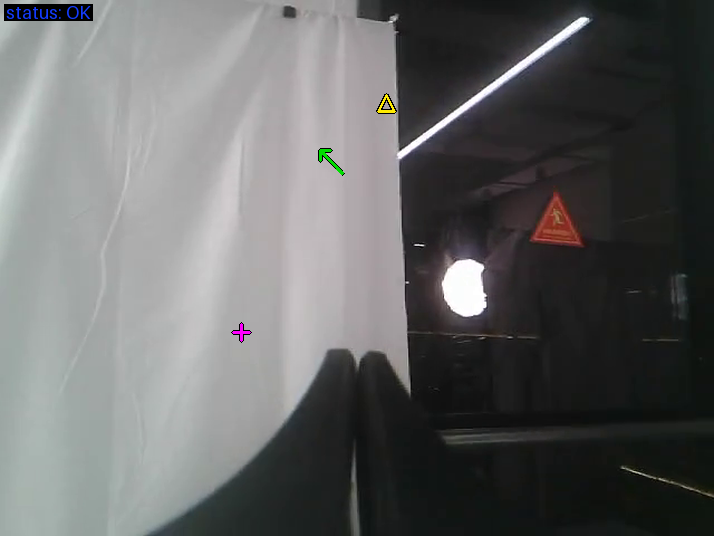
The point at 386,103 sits 58.8 centimetres from the camera.
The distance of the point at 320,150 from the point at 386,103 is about 8.7 centimetres.
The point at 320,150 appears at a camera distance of 57.8 centimetres.
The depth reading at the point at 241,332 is 56.7 centimetres.
